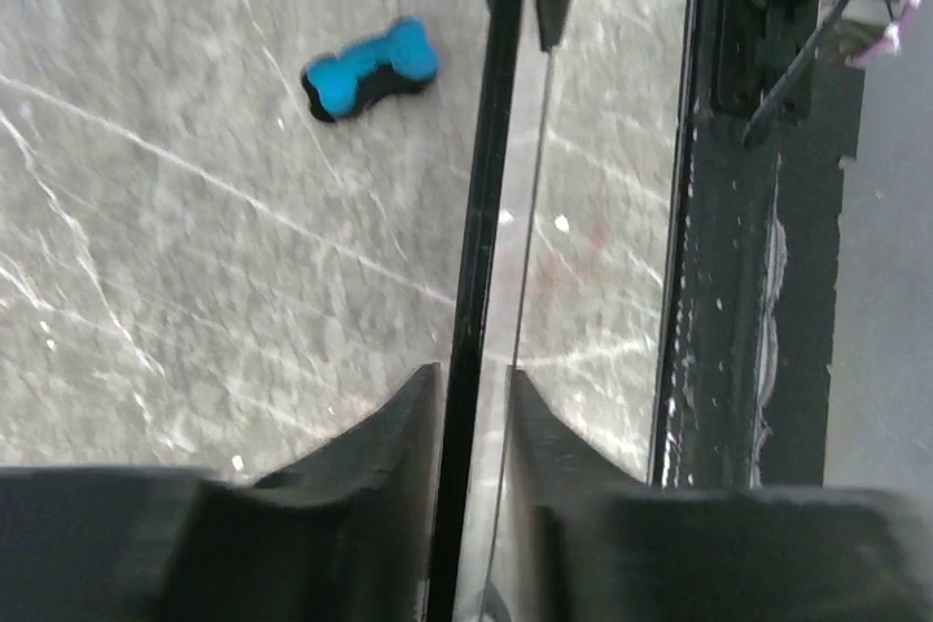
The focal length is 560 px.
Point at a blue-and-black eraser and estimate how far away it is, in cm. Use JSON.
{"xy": [384, 68], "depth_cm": 32.1}
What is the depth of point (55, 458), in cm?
31.2
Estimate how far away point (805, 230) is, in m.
0.383
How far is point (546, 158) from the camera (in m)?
0.359
